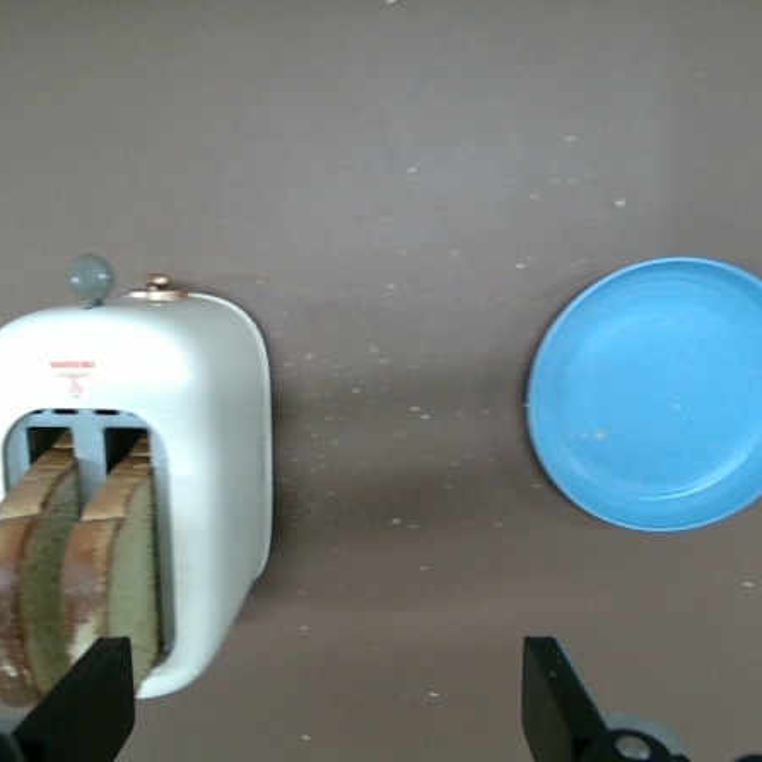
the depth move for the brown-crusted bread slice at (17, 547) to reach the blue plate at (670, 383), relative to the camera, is farther
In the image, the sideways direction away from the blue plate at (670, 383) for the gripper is left.
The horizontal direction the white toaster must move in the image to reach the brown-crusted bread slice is left.
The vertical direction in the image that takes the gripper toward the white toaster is up.
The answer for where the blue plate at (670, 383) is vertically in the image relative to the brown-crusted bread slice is up.
